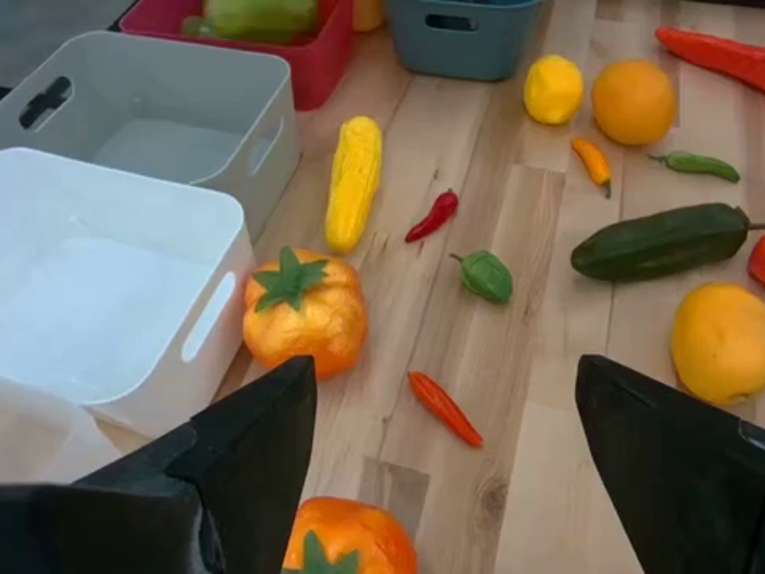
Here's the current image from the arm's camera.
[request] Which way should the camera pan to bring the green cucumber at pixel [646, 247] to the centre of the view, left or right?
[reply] right
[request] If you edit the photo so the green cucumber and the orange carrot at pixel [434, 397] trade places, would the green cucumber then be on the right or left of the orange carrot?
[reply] left
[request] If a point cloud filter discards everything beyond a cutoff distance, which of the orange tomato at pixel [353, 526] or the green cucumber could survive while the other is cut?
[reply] the orange tomato
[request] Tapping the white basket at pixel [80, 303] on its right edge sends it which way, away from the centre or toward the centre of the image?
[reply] away from the centre
